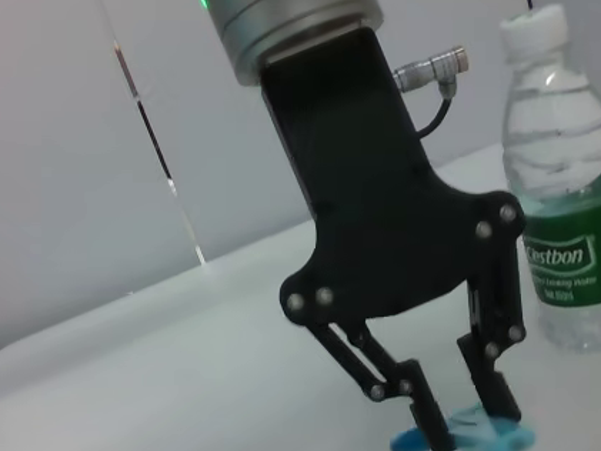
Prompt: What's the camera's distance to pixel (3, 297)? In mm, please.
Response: It's about 816 millimeters away.

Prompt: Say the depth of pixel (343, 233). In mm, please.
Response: Close to 279 millimeters.

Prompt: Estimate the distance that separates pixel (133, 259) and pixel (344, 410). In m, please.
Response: Best guess: 0.408 meters.

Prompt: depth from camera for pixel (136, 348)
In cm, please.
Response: Estimated at 69.0 centimeters.

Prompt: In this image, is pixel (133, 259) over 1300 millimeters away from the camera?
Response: nope

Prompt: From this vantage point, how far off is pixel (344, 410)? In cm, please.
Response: It's about 48.9 centimeters away.

